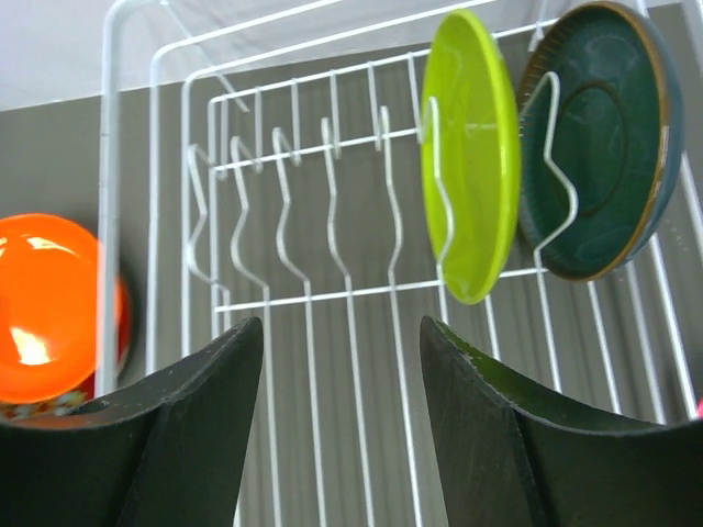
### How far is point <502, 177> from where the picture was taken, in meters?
The z-distance from the camera to point <502, 177> is 0.170 meters.

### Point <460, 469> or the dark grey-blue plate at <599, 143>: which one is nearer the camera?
Between point <460, 469> and the dark grey-blue plate at <599, 143>, the lens is nearest to point <460, 469>.

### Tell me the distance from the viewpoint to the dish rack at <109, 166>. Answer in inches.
From where the picture was taken, the dish rack at <109, 166> is about 15.0 inches away.

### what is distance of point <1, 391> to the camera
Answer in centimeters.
Measured from the camera, point <1, 391> is 35.2 centimeters away.

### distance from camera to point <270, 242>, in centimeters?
The estimated depth of point <270, 242> from the camera is 33.6 centimeters.

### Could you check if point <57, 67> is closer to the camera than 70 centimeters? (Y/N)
Y

